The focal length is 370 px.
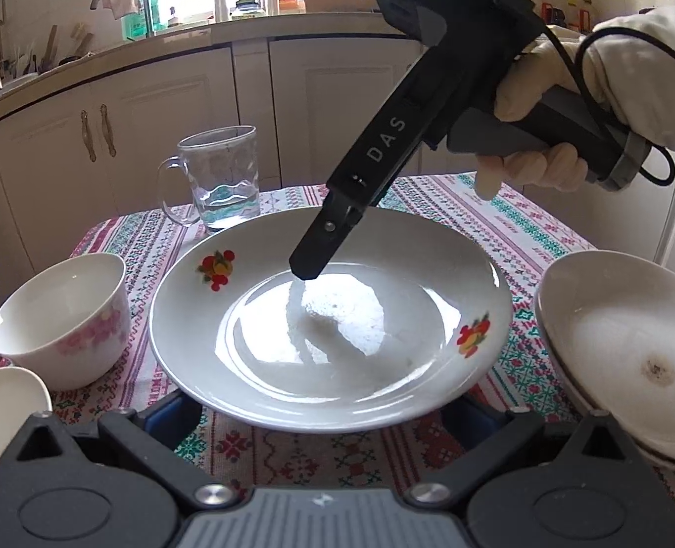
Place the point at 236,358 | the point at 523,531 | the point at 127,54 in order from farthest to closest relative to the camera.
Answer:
the point at 127,54 → the point at 236,358 → the point at 523,531

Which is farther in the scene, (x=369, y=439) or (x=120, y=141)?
(x=120, y=141)

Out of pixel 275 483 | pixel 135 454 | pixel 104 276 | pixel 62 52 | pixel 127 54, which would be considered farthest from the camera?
pixel 62 52

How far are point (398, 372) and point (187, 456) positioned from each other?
112mm

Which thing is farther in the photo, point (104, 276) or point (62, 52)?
point (62, 52)

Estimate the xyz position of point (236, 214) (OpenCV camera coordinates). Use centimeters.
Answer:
(-9.9, -6.0, 35.0)

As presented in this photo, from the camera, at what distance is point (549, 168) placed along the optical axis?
17.1 centimetres

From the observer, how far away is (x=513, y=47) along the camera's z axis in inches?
5.42

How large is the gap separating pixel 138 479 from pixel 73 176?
1.038m

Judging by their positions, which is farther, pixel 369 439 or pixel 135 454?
pixel 369 439

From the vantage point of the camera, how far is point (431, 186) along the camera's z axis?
449 millimetres

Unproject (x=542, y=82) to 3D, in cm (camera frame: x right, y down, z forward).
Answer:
(10.6, -10.1, 15.1)

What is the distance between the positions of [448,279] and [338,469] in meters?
0.116

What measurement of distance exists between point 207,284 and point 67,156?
0.911 meters

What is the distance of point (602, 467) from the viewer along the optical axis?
0.182 feet

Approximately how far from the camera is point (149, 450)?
69 millimetres

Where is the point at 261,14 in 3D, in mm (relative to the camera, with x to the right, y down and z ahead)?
(-247, -899, 1018)

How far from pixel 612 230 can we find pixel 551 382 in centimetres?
79.1

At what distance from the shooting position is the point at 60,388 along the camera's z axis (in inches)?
6.75

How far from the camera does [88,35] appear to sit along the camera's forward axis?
92.0 centimetres

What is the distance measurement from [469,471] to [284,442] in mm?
120

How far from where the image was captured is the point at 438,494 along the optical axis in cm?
5.7

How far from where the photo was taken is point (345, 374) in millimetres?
166
